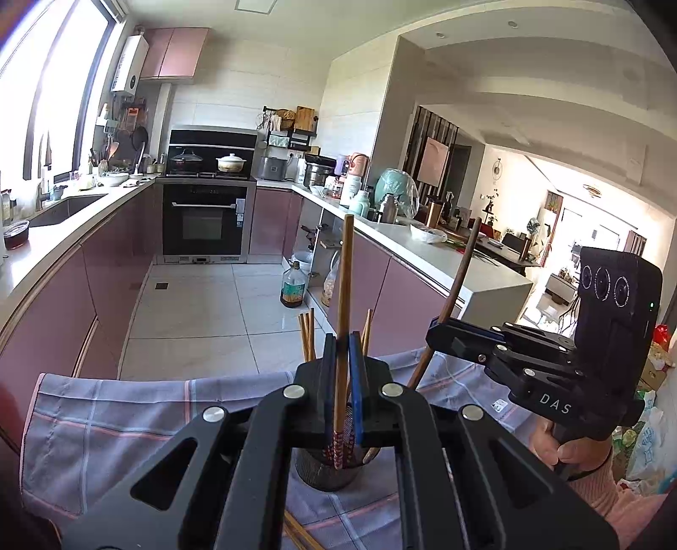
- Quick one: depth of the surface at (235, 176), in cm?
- 204.7 cm.
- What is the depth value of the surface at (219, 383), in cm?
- 34.4 cm.
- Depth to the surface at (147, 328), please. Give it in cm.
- 126.0 cm.
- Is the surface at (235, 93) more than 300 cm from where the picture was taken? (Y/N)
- N.
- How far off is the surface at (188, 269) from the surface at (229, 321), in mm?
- 828 mm.
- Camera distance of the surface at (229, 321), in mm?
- 1569 mm.
